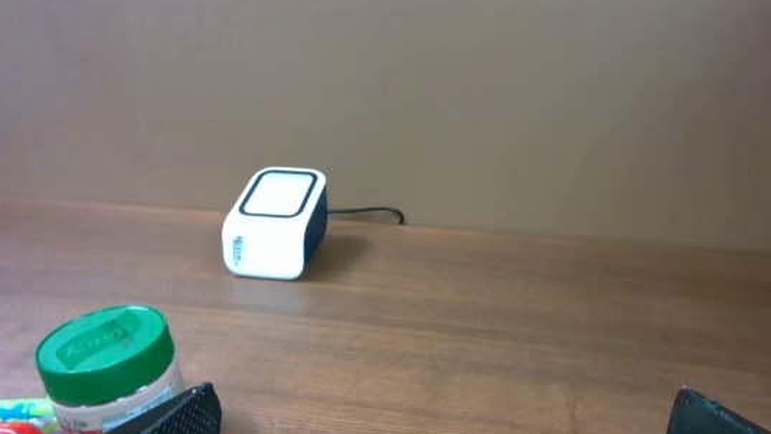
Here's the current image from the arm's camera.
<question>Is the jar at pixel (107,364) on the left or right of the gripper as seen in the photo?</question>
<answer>left</answer>
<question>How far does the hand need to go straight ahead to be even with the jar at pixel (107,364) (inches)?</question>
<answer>5.0</answer>
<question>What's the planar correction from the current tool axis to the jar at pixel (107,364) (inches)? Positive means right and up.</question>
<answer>[-7.2, -3.7]</answer>
